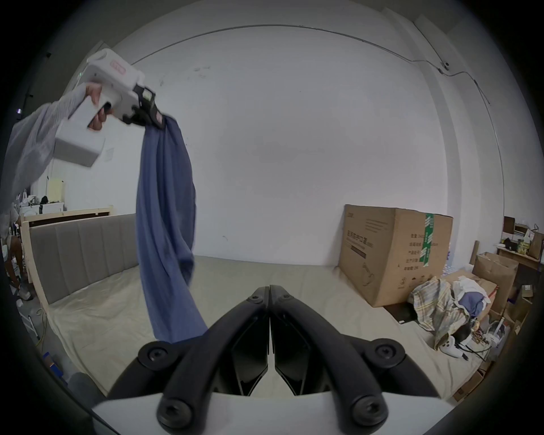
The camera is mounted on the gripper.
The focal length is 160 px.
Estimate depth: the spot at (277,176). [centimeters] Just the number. 117.3
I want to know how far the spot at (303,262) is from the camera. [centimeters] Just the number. 122.7
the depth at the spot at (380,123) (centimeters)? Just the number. 107.0
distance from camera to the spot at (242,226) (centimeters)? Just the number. 121.8
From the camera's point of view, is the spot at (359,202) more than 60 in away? No
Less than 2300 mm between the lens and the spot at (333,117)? Yes
